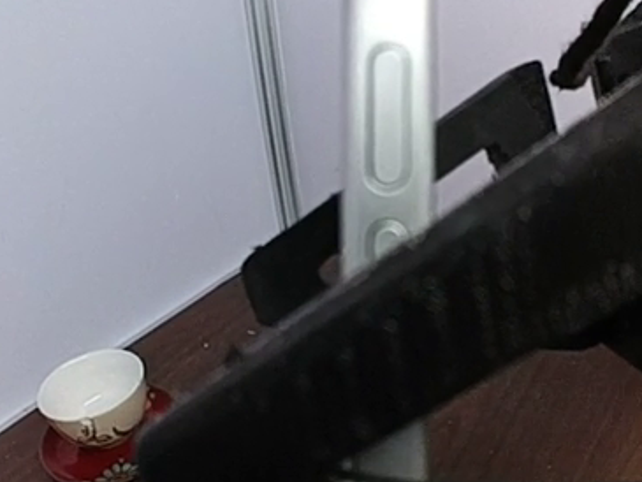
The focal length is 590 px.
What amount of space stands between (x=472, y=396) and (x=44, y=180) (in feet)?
1.78

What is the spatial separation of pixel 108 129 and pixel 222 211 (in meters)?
0.24

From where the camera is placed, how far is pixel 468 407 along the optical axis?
0.56m

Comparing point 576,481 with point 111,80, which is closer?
point 576,481

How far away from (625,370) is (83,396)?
570mm

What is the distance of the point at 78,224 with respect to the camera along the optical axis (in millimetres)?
707

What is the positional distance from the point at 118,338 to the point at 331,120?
448 millimetres

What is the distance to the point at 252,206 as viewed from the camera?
94.6cm

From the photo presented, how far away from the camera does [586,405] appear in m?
0.53

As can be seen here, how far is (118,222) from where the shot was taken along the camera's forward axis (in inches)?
29.69

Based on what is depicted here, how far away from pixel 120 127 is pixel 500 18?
497mm

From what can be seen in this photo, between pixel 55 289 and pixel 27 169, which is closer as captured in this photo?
pixel 27 169

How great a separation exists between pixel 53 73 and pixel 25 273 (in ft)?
0.79

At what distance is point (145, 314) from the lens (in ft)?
2.64

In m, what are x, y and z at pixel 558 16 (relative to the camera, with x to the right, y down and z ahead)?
(0.269, -0.259, 0.610)

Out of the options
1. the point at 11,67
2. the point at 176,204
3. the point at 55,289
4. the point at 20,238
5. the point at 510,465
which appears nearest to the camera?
the point at 510,465

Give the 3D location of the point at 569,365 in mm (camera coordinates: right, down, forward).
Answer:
(263, 134, 585)

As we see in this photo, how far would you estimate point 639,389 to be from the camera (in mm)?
527

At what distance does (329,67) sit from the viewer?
0.85 meters

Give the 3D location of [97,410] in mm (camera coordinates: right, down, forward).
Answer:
(-232, 173, 568)

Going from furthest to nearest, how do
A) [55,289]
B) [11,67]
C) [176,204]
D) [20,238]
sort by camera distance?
[176,204]
[55,289]
[20,238]
[11,67]

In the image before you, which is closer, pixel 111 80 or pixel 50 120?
pixel 50 120

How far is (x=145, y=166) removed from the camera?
77.6cm
